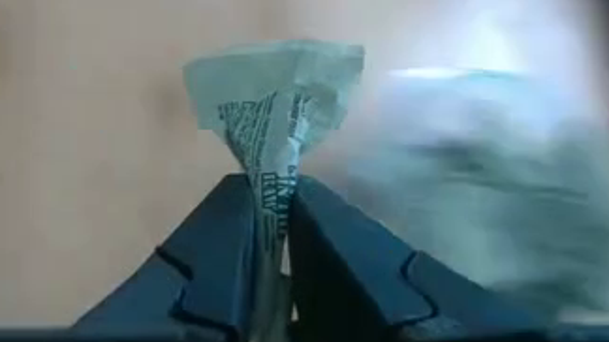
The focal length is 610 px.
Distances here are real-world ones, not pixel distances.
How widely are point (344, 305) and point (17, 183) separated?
0.11m

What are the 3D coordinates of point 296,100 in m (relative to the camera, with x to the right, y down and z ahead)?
(-0.002, -0.014, 0.121)

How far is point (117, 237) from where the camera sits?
168mm

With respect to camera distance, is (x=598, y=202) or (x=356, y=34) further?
(x=356, y=34)

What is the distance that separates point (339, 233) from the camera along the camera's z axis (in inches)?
3.32

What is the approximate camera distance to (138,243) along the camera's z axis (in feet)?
0.56

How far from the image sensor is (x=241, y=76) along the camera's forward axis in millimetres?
123

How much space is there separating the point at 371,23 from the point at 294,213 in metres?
0.17

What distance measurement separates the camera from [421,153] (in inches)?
7.86

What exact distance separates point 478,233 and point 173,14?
0.392 feet

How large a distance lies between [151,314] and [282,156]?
57mm

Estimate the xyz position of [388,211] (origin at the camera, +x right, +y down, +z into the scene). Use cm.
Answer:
(2.5, 1.2, 19.3)

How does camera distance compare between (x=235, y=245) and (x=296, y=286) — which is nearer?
(x=235, y=245)

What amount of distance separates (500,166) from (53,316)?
13.9cm

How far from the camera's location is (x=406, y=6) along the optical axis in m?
0.27

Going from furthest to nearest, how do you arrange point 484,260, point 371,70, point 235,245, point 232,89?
point 371,70 → point 484,260 → point 232,89 → point 235,245

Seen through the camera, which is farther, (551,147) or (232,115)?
(551,147)

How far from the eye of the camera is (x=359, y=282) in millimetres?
73

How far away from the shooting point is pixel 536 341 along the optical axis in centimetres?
4.4

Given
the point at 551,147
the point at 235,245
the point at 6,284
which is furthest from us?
the point at 551,147

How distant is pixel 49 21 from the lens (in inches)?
6.93

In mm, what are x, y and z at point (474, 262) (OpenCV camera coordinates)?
(48, 26, 188)

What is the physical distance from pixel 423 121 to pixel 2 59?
0.438 ft
